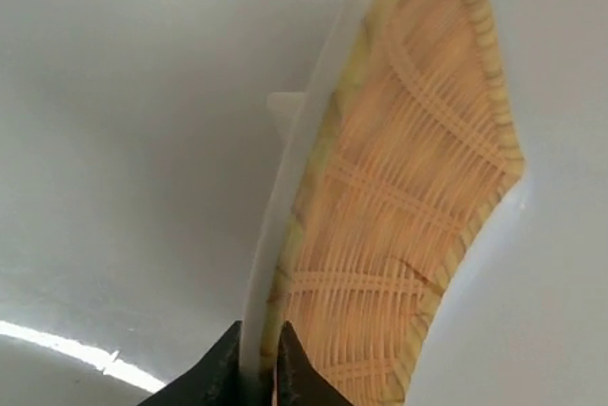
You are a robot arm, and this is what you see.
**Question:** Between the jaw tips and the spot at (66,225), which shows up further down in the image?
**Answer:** the jaw tips

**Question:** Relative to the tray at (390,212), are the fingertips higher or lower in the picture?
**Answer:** lower

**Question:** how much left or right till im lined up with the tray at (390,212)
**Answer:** 44 mm to the right

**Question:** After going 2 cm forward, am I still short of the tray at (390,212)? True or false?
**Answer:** true

